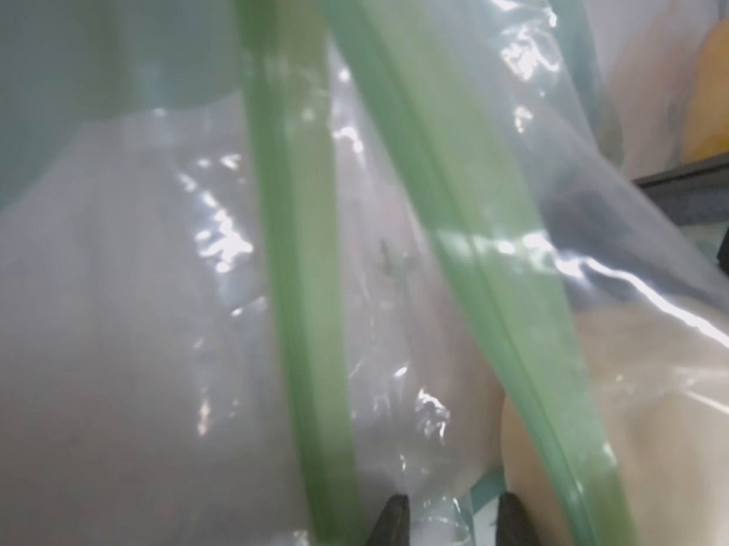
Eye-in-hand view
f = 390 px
### Which way should you move, and how far in each direction, so you point directly at the pear seen at [691, 420]?
5 cm right / 3 cm up

